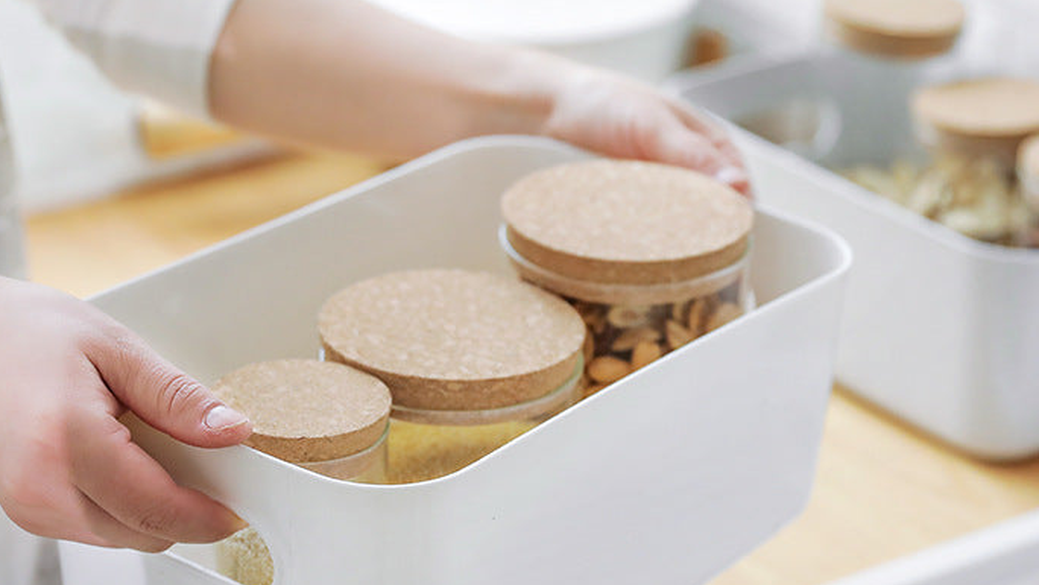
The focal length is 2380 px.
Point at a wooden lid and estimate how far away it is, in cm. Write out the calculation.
Location: (454, 336)
Opposite edges: (318, 324), (579, 351)
Apparent size = sqrt((579 - 318)^2 + (351 - 324)^2) = 262 px
Actual size ≈ 9.8 cm
Depth = focal length * actual size / apparent size = 2380 * 9.8 / 262 = 89.0 cm
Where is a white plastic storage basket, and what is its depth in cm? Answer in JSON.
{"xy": [470, 534], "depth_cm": 80.5}
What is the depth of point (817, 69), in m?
1.402
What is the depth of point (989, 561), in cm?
111.2
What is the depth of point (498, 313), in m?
0.902
